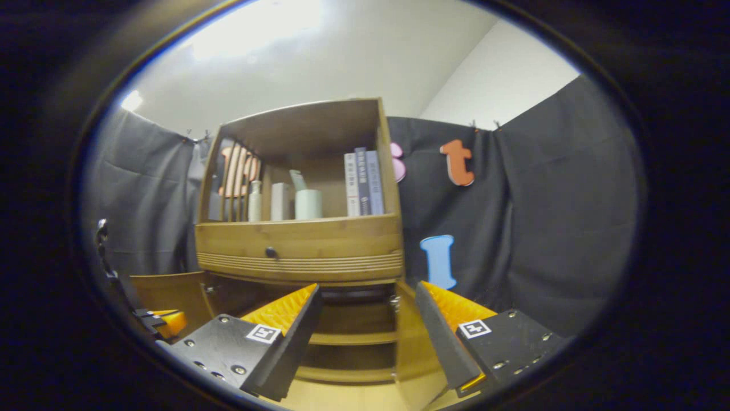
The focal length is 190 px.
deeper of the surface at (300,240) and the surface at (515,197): surface at (515,197)
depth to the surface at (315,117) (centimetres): 54
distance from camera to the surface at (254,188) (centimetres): 56
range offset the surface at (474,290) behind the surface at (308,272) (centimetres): 33
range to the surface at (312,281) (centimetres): 34
